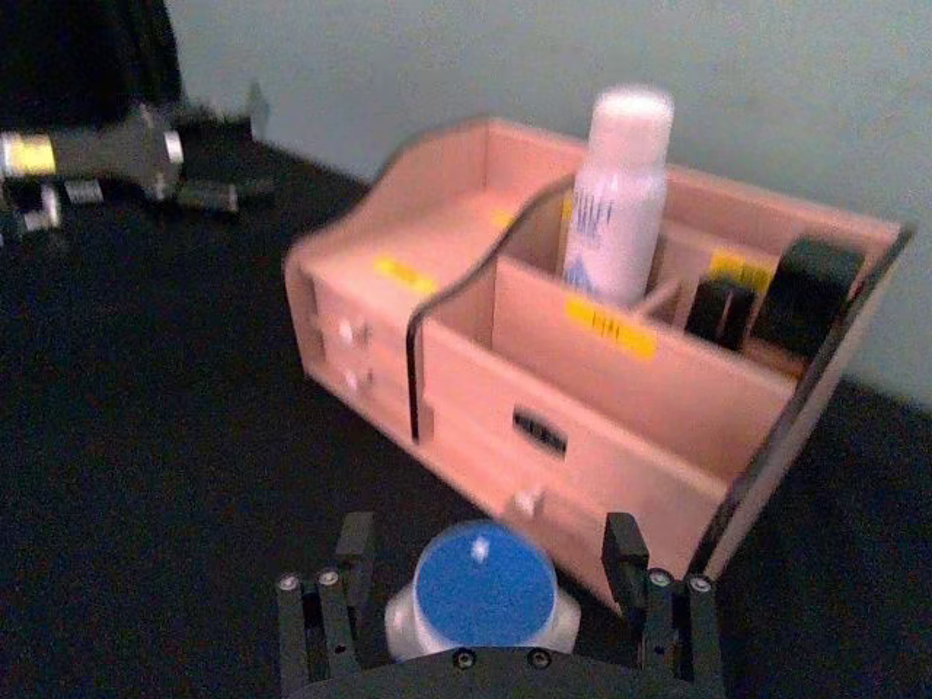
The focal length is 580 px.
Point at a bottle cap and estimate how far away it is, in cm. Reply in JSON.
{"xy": [632, 115], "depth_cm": 24.5}
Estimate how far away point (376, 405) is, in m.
0.37
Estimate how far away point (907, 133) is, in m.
0.33
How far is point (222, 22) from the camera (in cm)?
77.4
